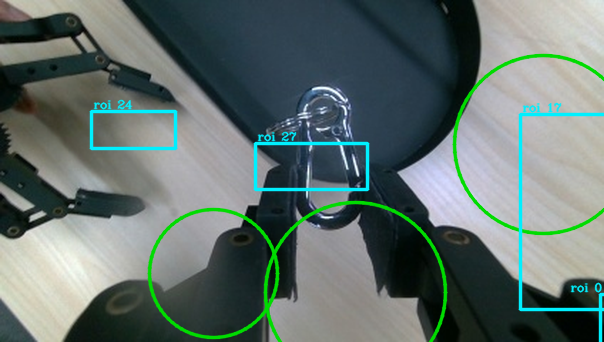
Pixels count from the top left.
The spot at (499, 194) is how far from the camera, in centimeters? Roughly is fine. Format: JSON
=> {"answer_cm": 20}
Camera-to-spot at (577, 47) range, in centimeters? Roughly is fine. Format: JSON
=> {"answer_cm": 20}
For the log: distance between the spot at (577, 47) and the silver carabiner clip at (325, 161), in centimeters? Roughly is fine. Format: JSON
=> {"answer_cm": 18}
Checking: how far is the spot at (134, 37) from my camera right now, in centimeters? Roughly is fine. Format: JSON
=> {"answer_cm": 23}
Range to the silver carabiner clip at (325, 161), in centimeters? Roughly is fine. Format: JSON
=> {"answer_cm": 21}
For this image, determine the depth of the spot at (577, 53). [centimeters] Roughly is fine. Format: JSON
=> {"answer_cm": 20}
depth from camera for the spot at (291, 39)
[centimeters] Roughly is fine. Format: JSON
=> {"answer_cm": 21}
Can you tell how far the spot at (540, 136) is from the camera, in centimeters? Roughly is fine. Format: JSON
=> {"answer_cm": 20}
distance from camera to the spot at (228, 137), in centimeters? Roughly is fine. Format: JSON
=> {"answer_cm": 22}
